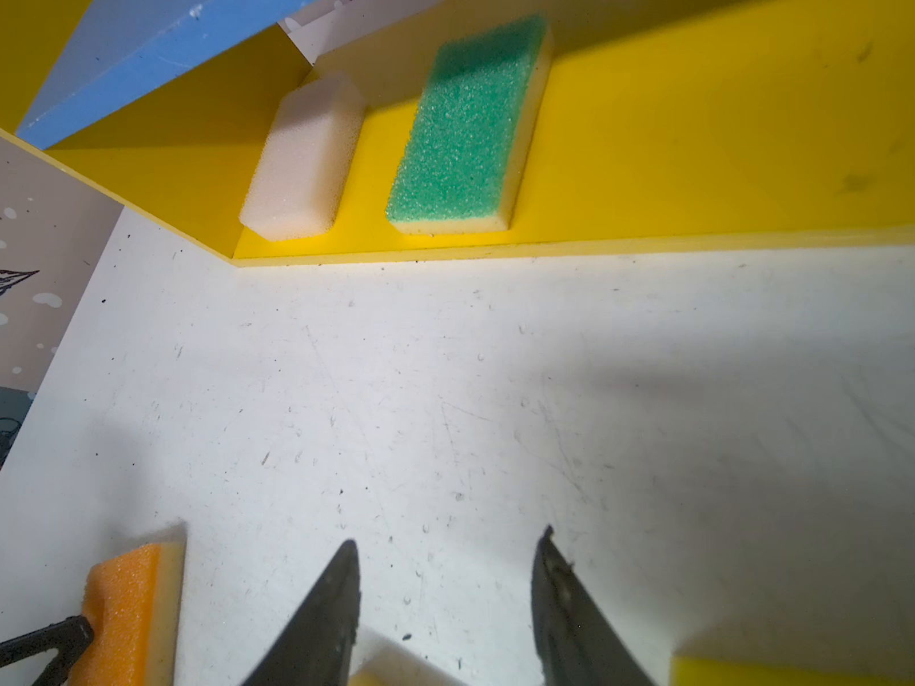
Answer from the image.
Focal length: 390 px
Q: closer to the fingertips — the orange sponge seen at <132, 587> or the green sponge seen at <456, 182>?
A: green sponge
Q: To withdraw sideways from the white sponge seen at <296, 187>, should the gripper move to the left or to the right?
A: right
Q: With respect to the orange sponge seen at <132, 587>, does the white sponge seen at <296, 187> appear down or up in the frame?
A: up
